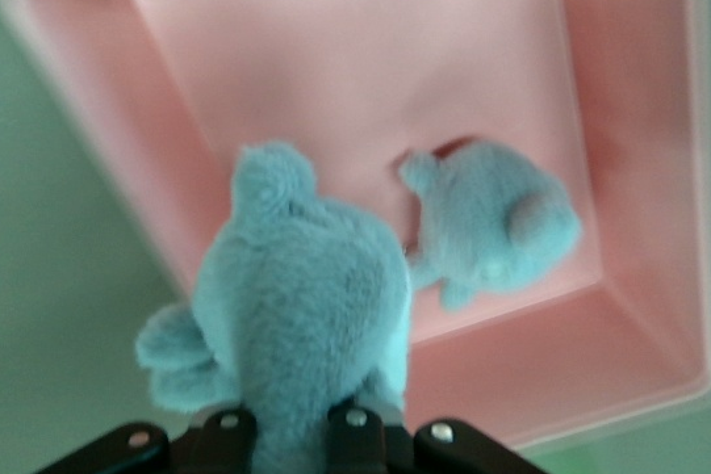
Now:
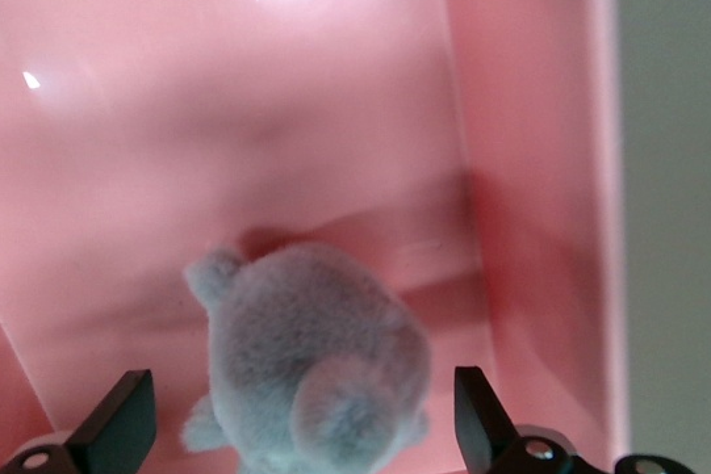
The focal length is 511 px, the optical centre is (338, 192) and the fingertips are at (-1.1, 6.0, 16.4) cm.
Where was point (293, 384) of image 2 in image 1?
[505, 217]
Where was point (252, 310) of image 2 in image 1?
[467, 183]
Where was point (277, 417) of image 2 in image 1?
[498, 238]
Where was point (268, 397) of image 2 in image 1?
[490, 228]
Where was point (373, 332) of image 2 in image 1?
[545, 184]
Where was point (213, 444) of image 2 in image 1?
[426, 282]
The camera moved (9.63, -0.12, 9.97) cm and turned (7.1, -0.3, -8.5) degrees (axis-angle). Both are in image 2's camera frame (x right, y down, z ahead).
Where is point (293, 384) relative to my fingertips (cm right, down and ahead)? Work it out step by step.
In image 1: (505, 217)
Lens distortion: small
Corrected for the turn = (505, 217) rotated by (-7.1, 0.3, 8.5) degrees = (500, 306)
Parallax in x = 500 - 293 = 207 px
Pixels from centre = 500 - 338 = 162 px
Depth = (focal length * move right - pixels from centre * move ahead) / parallax = (511 * 9.63 - 162 * 9.97) / 207 = (4920.93 - 1615.14) / 207 = 3305.79 / 207 = 16.0 cm
Right of the camera = (x - centre x) * depth / focal length = (293 - 338) * 16.0 / 511 = -1.4 cm
Down from the camera = (y - centre y) * depth / focal length = (384 - 192) * 16.0 / 511 = 6.0 cm
Offset = (right, down, depth) - fingertips = (-1.4, 6.0, 16.0) - (-1.1, 6.0, 16.4) = (-0.3, 0.0, -0.4) cm
Is that point where the fingertips would close? yes
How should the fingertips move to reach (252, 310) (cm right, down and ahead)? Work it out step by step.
In image 1: (467, 183)
Lens distortion: small
Corrected for the turn = (467, 183) rotated by (-7.1, 0.3, 8.5) degrees = (466, 266)
Parallax in x = 466 - 252 = 214 px
Pixels from centre = 466 - 338 = 128 px
Depth = (focal length * move right - pixels from centre * move ahead) / parallax = (511 * 9.63 - 128 * 9.97) / 214 = (4920.93 - 1276.16) / 214 = 3644.77 / 214 = 17.0 cm
Right of the camera = (x - centre x) * depth / focal length = (252 - 338) * 17.0 / 511 = -2.9 cm
Down from the camera = (y - centre y) * depth / focal length = (310 - 192) * 17.0 / 511 = 3.9 cm
Offset = (right, down, depth) - fingertips = (-2.9, 3.9, 17.0) - (-1.1, 6.0, 16.4) = (-1.8, -2.1, 0.6) cm
Is that point where the fingertips would close? no
